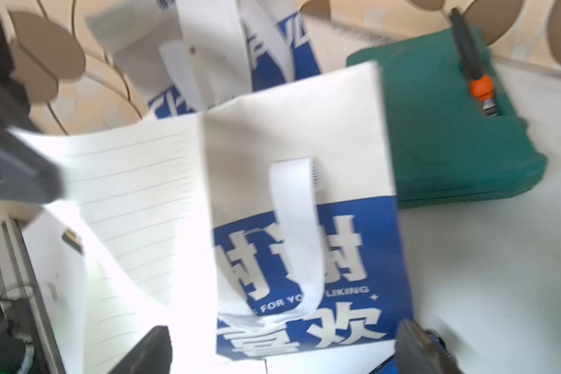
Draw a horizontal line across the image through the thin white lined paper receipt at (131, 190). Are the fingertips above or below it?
Below.
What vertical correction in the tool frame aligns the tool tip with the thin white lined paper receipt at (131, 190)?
Up 2.6 cm.
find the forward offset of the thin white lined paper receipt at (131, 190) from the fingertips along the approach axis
4.7 cm.
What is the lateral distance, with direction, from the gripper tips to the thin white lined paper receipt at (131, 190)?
Left 6.3 cm.
